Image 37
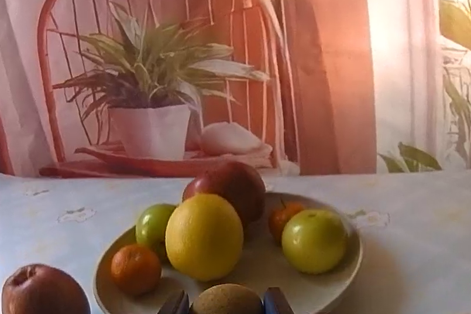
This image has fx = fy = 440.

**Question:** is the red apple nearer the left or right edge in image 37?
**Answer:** Left

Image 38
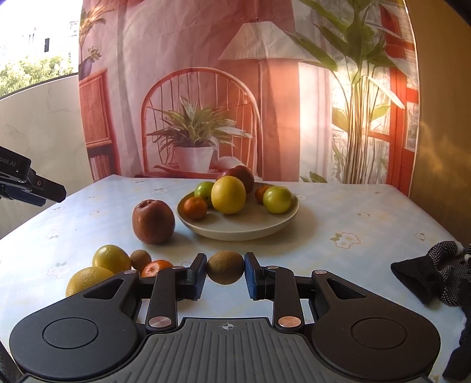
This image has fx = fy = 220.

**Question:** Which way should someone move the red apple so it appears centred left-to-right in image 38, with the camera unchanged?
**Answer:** Right

